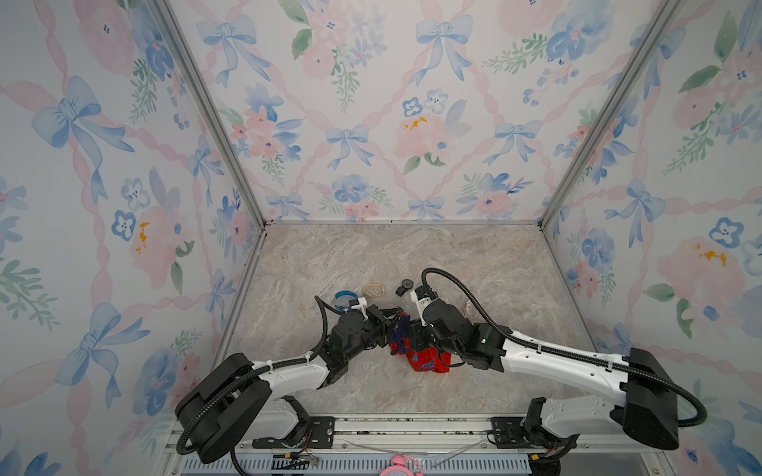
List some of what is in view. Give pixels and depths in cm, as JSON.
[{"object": "blue strap watch", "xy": [342, 300], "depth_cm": 100.7}, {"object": "aluminium base rail", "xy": [378, 433], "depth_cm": 77.1}, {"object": "pink round object", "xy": [401, 464], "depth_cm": 70.9}]
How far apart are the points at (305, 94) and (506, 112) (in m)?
0.623
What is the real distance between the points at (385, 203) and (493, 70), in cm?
57.5
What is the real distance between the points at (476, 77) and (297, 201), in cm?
76.6
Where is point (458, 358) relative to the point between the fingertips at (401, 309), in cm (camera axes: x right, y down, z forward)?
17.3, 15.8, 6.5
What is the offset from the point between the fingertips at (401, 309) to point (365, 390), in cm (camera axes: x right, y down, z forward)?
-10.0, 22.7, 1.1
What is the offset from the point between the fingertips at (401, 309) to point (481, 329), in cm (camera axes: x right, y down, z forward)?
14.6, -0.5, -22.7
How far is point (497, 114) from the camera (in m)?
0.935
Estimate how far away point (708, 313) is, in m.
0.629
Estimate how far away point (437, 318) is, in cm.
57.9
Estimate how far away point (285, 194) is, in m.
1.167
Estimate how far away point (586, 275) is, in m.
1.022
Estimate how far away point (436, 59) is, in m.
0.818
